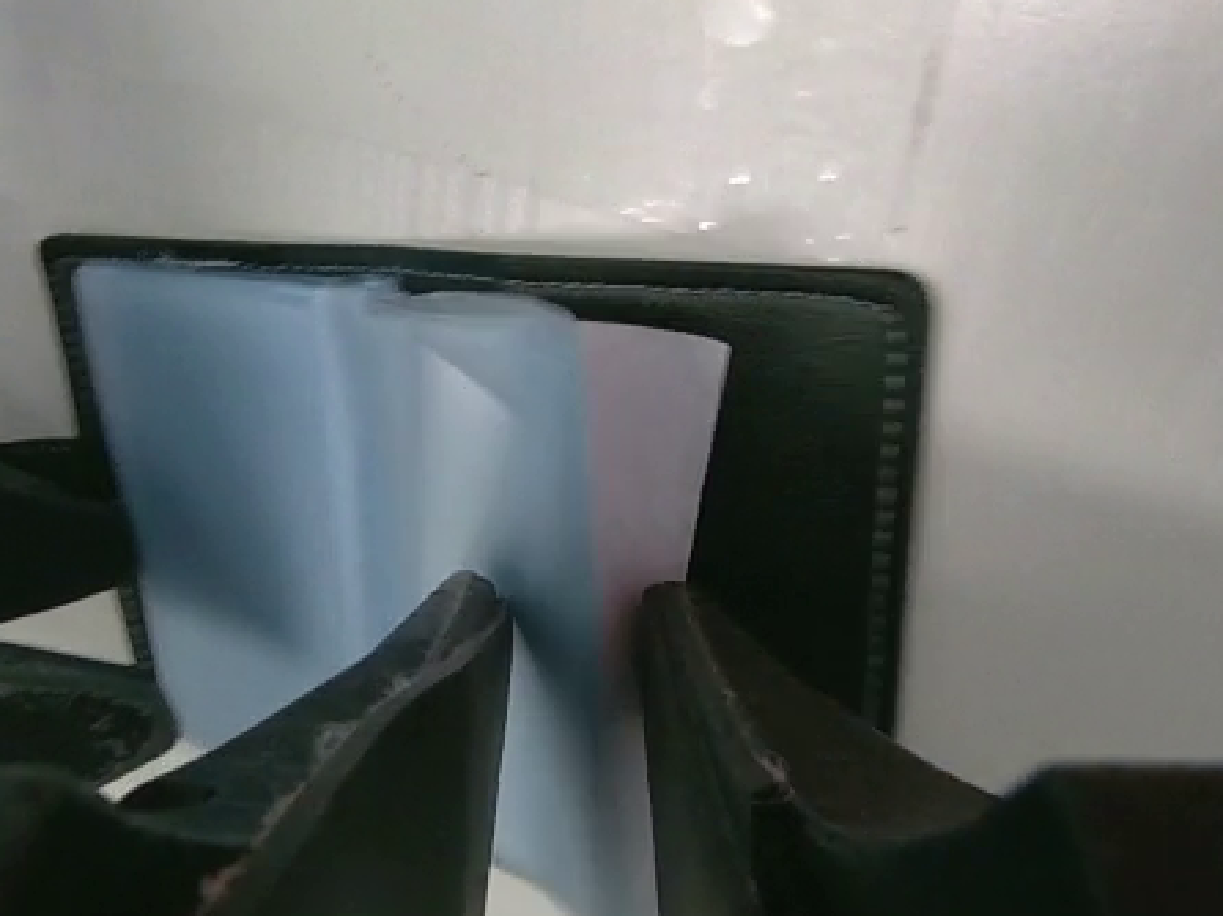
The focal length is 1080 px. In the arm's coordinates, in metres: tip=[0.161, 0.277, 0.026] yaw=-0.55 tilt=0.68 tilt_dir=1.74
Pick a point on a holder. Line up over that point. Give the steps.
Holder: pixel (818, 448)
Where the gripper would land: (572, 601)
Offset right in the picture ≈ 0.029 m
Offset up in the picture ≈ 0.024 m
Picture right, in the arm's axes = (cos(yaw), sin(yaw)) = (cos(-0.55), sin(-0.55)) = (0.853, -0.523)
Picture up, in the arm's axes = (-sin(yaw), cos(yaw)) = (0.523, 0.853)
Move = offset right × picture right + offset up × picture up = 0.029 × (0.853, -0.523) + 0.024 × (0.523, 0.853) = (0.037, 0.005) m
Goal = tip + move = (0.161, 0.277) + (0.037, 0.005) = (0.198, 0.282) m
Length of the move = √(0.037² + 0.005²) = 0.037 m
Lined up already (within 0.02 m)? 0.037 ≥ 0.02, so no
